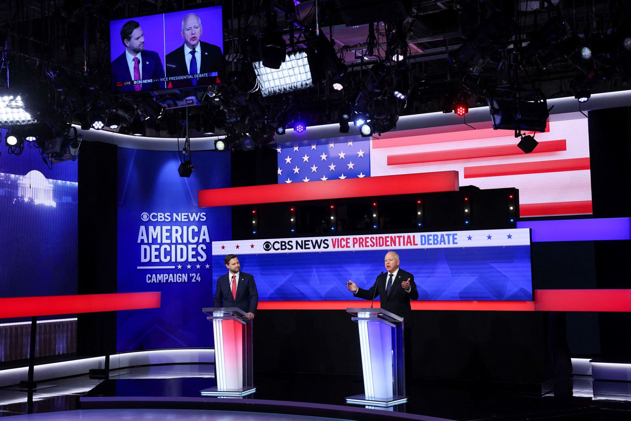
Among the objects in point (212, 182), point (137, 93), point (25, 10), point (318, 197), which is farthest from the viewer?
point (212, 182)

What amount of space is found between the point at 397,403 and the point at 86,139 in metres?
6.67

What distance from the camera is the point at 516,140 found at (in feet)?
32.9

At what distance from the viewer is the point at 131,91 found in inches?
246

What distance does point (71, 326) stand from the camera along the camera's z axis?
33.8 feet

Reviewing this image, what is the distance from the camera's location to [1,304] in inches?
296

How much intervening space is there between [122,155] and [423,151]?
4.79 meters

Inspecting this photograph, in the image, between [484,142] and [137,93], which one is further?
[484,142]

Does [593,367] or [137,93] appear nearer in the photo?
[137,93]

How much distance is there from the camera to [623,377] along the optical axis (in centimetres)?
841

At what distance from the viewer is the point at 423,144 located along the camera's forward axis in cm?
1053

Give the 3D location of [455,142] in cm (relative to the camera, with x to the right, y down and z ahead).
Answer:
(215, -106, 1040)

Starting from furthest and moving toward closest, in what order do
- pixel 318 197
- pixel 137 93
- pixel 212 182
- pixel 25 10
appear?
pixel 212 182
pixel 318 197
pixel 25 10
pixel 137 93

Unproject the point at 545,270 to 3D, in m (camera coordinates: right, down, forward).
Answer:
(3.51, 0.92, 10.29)

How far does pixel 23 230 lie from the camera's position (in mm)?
9797

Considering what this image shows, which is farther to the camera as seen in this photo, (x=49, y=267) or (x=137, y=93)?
(x=49, y=267)

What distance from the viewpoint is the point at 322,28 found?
8055 millimetres

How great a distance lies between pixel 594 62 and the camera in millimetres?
6934

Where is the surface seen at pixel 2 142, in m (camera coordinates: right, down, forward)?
(-4.46, -0.97, 9.62)

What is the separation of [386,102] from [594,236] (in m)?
3.40

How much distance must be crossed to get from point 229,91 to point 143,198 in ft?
12.4

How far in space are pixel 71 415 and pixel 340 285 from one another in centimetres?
370

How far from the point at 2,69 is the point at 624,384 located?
8027 mm
